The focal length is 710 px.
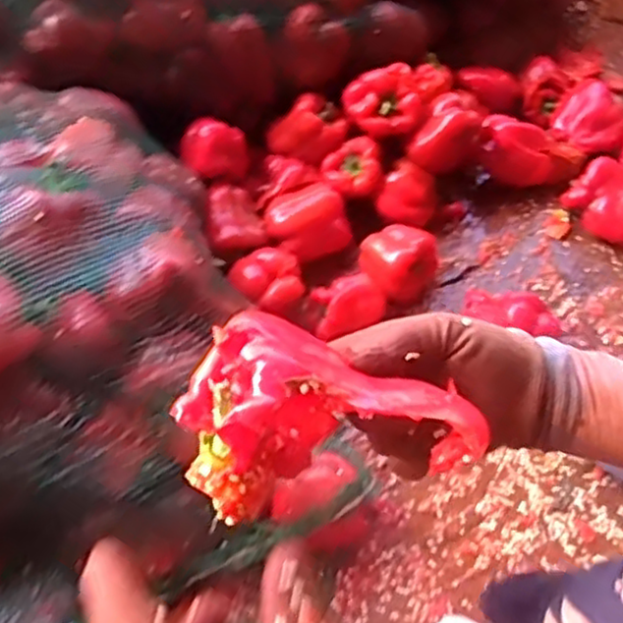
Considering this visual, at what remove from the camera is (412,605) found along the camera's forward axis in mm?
719

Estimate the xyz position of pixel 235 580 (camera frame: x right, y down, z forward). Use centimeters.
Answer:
(-6.8, 25.0, 72.5)

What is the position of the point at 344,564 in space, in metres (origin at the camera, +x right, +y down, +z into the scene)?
(0.035, 0.245, 0.741)

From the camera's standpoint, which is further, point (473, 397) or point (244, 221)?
point (244, 221)

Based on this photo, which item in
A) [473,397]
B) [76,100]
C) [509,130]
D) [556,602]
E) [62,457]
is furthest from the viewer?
[509,130]

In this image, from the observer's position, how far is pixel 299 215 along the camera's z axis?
2.996ft

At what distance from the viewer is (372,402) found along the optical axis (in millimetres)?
343

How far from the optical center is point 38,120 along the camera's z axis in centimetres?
83.3

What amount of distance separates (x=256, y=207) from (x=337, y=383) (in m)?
0.608

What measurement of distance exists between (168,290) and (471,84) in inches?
22.80

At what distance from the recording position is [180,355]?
700 mm

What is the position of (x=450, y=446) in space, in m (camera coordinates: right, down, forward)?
(0.069, 0.065, 0.354)

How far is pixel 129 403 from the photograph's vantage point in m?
0.699

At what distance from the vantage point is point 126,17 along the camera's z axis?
2.857ft

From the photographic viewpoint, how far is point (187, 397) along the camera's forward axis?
36.3 cm

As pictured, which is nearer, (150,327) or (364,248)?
(150,327)

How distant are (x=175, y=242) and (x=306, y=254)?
22.1 centimetres

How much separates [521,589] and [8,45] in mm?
871

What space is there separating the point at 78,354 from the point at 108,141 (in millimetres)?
242

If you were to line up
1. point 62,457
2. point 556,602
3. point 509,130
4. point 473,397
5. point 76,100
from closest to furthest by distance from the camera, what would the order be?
1. point 556,602
2. point 473,397
3. point 62,457
4. point 76,100
5. point 509,130

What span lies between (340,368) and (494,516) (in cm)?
47.1

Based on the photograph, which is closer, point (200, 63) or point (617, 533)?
point (617, 533)

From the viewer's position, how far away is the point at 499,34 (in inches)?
43.69
